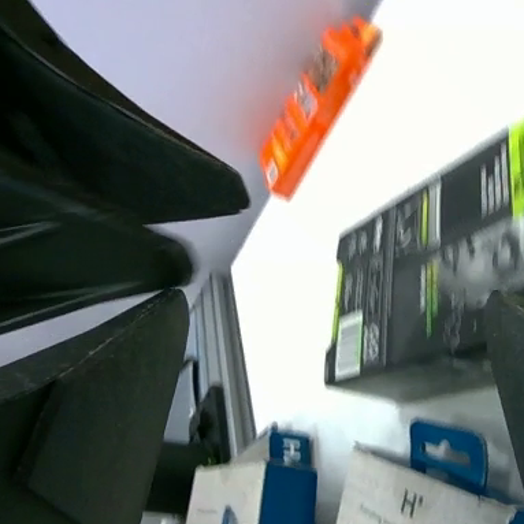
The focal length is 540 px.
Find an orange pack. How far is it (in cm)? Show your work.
Location: (331, 75)
Opposite edges: (268, 185), (361, 21)
Span in the image = √((361 - 268)² + (185 - 21)²) = 189 px
True span ≈ 19.6 cm
Depth = focal length × true span / span in the image = 540 × 19.6 / 189 = 56.0 cm
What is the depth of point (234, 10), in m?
0.576
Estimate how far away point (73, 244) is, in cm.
12.5
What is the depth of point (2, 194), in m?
0.120
